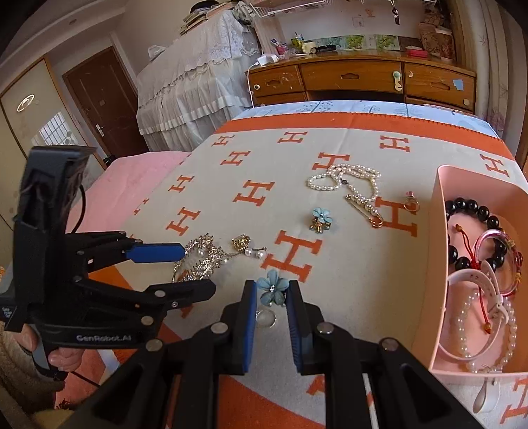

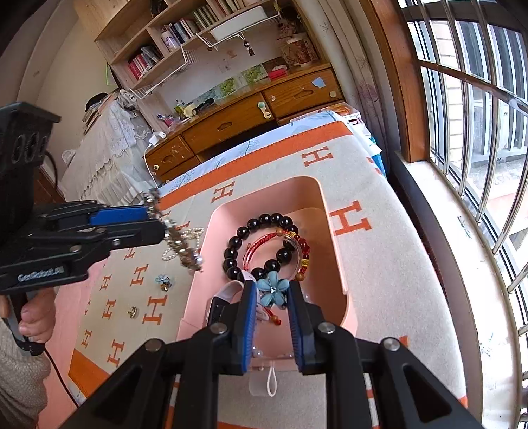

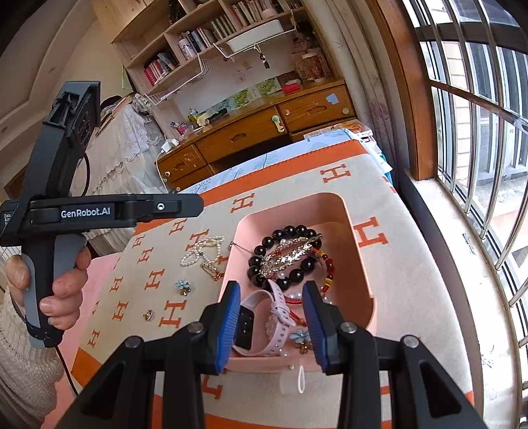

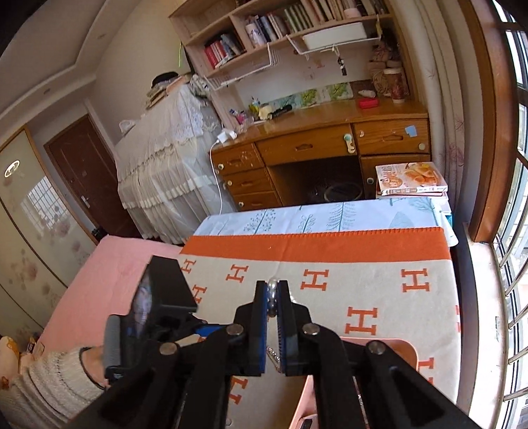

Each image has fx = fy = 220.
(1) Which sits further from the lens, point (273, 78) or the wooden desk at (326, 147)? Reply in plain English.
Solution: Point (273, 78) is deeper.
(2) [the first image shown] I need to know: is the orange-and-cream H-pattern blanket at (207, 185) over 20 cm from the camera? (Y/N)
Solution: Y
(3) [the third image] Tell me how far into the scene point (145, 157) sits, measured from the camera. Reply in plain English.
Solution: About 128.5 cm.
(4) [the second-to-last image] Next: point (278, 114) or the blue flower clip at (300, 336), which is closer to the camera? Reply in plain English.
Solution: The blue flower clip at (300, 336) is nearer the lens.
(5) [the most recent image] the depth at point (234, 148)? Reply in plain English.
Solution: That's 114.1 cm.
